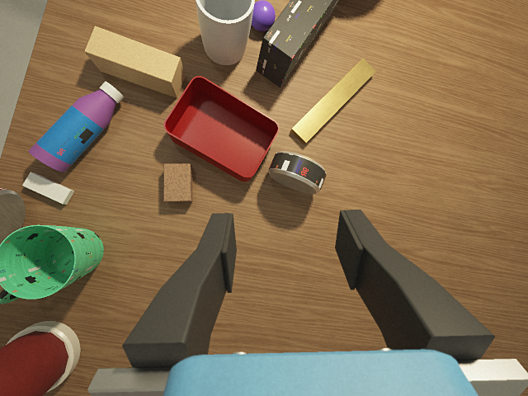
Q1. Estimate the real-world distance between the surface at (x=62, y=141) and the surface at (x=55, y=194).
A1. Around 80 millimetres.

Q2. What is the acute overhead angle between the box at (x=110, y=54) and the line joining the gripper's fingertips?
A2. Around 18 deg.

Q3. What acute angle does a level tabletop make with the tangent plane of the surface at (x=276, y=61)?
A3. Around 90 deg.

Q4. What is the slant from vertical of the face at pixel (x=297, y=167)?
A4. Around 76 deg.

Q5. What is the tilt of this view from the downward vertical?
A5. Around 10 deg.

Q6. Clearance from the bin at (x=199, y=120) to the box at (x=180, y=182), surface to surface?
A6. Around 19 millimetres.

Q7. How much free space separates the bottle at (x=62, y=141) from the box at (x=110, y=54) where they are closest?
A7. Around 23 millimetres.

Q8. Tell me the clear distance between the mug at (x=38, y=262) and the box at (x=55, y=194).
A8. Around 36 millimetres.

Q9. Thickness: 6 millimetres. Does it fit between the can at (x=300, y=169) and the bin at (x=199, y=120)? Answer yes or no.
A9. Yes.

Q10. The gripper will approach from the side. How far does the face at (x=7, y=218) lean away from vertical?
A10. Around 0 deg.

